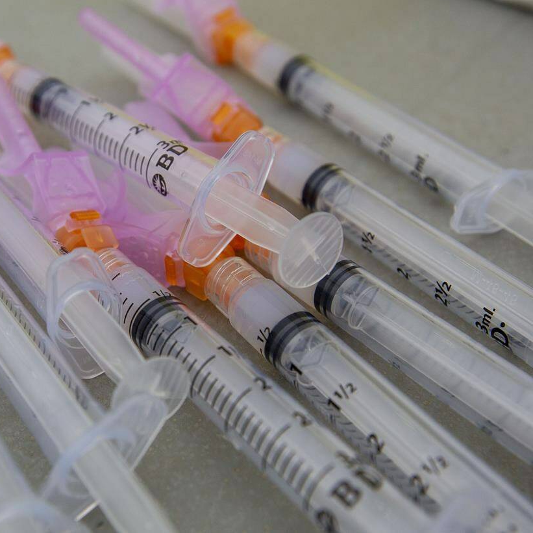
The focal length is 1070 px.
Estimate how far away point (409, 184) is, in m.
0.200
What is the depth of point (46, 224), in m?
0.183
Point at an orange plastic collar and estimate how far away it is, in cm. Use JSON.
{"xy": [192, 272], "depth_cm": 17.7}
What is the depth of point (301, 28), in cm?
24.2
